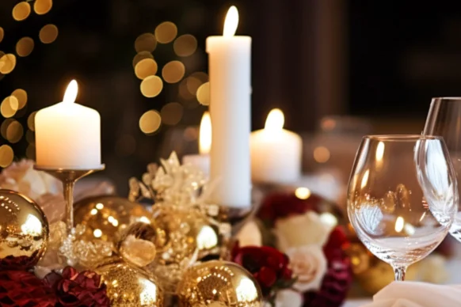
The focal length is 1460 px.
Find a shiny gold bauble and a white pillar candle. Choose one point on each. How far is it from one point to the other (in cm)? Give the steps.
Shiny gold bauble: at (130, 302), depth: about 122.4 cm
White pillar candle: at (230, 114), depth: about 139.6 cm
Difference across the image: about 18.6 cm
Depth difference = 139.6 - 122.4 = 17.2 cm
Total distance = sqrt(difference across the image^2 + depth difference^2) = sqrt(18.6^2 + 17.2^2) = 25.3 cm
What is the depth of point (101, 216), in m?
1.341
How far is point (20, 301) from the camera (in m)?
1.159
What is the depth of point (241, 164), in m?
1.402
